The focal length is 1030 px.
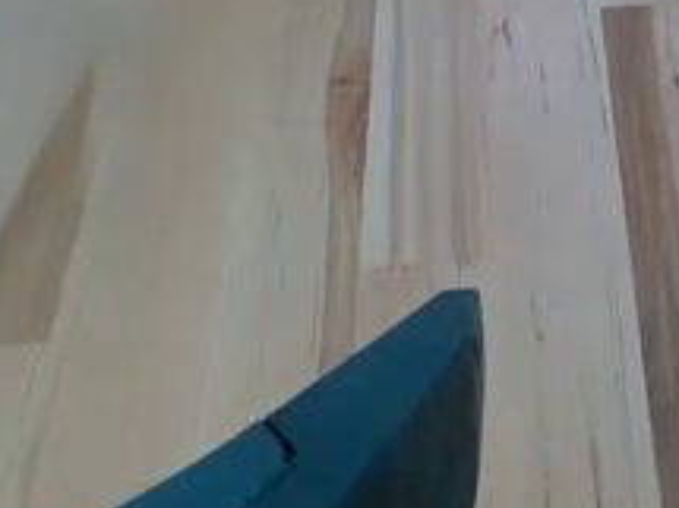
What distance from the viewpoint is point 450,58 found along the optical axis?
15.20 inches

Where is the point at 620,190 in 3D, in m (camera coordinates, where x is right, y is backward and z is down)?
(0.095, -0.339, -0.021)

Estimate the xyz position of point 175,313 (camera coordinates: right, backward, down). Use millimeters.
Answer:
(-48, -347, 18)

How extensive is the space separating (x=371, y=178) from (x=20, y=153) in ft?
0.412

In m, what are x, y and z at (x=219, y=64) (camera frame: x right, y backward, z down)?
(-0.043, -0.405, -0.072)

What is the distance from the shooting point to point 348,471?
6.9cm

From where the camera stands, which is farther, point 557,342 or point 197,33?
point 197,33

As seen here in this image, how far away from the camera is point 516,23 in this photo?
391 millimetres

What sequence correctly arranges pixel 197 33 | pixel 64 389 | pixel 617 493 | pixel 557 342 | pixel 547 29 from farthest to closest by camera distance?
pixel 197 33
pixel 547 29
pixel 64 389
pixel 557 342
pixel 617 493

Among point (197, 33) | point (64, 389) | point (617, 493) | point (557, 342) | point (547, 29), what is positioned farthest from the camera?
point (197, 33)

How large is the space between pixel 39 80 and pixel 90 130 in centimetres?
3.6

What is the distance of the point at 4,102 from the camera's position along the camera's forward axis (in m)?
0.411

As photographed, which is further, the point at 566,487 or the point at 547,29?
the point at 547,29

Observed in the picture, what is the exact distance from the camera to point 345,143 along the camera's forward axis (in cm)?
37.2

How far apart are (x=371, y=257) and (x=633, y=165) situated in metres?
0.095

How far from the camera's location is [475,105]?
1.218 feet

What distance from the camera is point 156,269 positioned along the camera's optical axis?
14.07 inches

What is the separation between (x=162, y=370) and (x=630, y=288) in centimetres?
14.5

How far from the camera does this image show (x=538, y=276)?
1.074 ft

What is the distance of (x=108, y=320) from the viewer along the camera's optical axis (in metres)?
0.350

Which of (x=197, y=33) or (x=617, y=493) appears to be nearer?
(x=617, y=493)

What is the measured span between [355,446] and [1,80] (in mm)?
375

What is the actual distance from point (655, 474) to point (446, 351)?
0.219 m
